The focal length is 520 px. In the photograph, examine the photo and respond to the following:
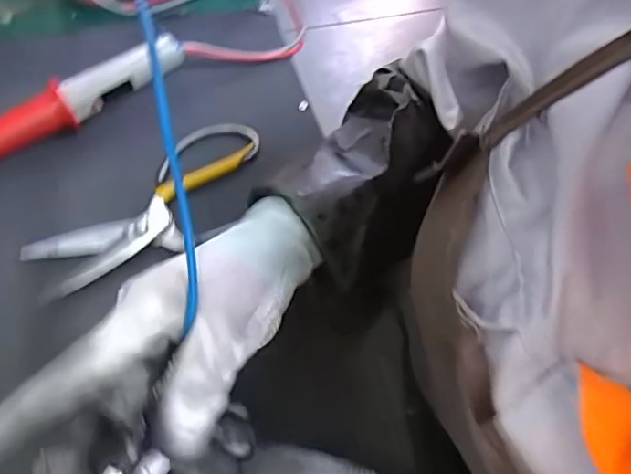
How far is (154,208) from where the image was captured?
0.397m

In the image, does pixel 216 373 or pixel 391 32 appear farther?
pixel 391 32

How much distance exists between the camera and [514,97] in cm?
23.7

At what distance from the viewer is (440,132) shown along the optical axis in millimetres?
337

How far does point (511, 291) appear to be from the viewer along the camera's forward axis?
21.0cm

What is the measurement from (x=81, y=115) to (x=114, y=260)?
13.5 cm

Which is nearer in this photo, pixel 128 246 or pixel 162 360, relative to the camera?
pixel 162 360

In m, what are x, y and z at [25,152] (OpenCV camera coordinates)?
(-0.233, -0.068, 0.412)

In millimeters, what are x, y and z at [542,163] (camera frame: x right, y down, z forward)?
(93, -31, 212)

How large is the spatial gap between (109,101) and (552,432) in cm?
39.3

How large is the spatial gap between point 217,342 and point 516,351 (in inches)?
4.77

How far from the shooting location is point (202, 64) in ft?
1.570

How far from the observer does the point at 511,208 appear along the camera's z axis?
0.680ft

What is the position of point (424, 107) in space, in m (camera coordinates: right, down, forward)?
(0.073, -0.087, 0.343)

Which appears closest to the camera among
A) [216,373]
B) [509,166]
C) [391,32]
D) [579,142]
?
[579,142]

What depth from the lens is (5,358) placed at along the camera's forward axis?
1.061ft

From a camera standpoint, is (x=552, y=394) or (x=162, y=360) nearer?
(x=552, y=394)

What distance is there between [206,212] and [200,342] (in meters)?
0.191

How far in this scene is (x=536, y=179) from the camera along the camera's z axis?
0.698 ft

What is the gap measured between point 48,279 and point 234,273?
7.21 inches

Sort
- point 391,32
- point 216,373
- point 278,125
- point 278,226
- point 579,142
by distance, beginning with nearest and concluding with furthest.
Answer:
point 579,142, point 216,373, point 278,226, point 278,125, point 391,32

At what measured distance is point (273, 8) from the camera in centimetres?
53.9

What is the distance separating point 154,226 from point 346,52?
128.1 cm
